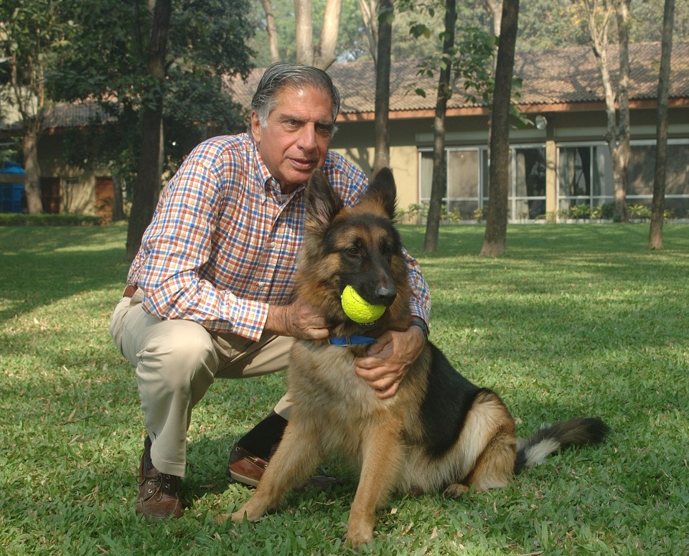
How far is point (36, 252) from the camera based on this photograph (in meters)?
19.3

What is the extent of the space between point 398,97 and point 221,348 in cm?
2844

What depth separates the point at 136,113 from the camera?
2562 cm

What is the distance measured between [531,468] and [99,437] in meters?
2.60

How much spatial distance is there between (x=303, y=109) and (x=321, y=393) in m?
1.39

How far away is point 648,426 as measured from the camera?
475 cm

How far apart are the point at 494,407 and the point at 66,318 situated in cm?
683

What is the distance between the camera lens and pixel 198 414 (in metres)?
5.30

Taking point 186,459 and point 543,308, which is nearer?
point 186,459

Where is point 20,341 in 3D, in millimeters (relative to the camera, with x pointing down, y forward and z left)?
(655, 7895, 3360)

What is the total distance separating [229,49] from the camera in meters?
26.5

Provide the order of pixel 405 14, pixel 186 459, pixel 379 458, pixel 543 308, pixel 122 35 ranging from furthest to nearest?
pixel 405 14 > pixel 122 35 > pixel 543 308 > pixel 186 459 > pixel 379 458

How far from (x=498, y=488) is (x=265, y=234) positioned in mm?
1768

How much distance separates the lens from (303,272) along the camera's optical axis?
360 centimetres

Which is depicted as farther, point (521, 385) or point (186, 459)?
point (521, 385)

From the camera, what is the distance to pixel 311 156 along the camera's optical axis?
3.83 metres

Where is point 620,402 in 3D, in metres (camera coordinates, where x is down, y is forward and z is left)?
(0.87, 5.32, -1.93)

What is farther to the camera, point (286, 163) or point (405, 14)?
point (405, 14)

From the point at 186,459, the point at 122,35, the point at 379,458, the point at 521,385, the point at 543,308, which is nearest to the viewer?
the point at 379,458

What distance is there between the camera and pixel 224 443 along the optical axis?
4695mm

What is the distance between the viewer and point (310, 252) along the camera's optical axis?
3596mm

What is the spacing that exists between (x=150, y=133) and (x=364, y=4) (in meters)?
24.3

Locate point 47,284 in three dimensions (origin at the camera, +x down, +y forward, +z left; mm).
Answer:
(108, 12742, 4978)
